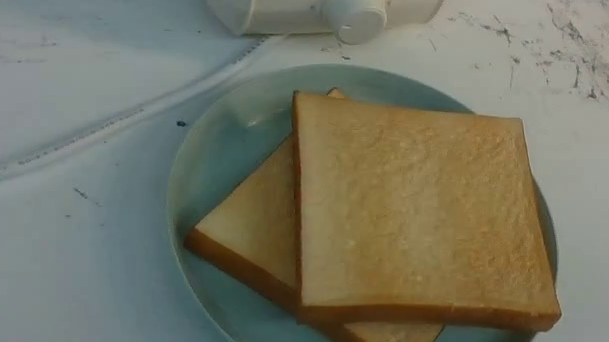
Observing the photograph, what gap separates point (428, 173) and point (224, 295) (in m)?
0.110

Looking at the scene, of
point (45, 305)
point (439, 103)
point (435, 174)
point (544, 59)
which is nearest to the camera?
point (45, 305)

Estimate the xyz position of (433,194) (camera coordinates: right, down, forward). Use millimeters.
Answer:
(59, 11, 412)

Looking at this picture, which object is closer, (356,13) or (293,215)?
(293,215)

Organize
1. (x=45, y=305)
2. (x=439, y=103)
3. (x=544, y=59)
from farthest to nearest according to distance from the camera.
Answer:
(x=544, y=59), (x=439, y=103), (x=45, y=305)

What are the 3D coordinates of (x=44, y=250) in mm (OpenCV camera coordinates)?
(-111, 35, 397)

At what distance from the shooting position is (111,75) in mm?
462

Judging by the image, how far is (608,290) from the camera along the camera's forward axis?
44.6cm

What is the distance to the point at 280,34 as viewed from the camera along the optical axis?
1.602 ft

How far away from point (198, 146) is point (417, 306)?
13.0 centimetres

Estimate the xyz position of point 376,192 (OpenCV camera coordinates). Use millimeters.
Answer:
(32, 10, 407)

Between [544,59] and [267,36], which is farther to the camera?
[544,59]

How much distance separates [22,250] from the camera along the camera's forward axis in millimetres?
395

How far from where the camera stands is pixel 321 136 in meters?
0.420

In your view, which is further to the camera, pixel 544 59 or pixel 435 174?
pixel 544 59

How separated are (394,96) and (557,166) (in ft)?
0.328

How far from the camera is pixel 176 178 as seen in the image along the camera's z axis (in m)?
0.414

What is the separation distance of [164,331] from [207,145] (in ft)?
0.313

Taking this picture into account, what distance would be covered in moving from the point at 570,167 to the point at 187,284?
9.10 inches

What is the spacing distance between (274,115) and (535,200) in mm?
138

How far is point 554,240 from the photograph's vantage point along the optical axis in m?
0.431

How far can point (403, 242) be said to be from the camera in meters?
0.394

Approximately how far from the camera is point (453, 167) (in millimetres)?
424
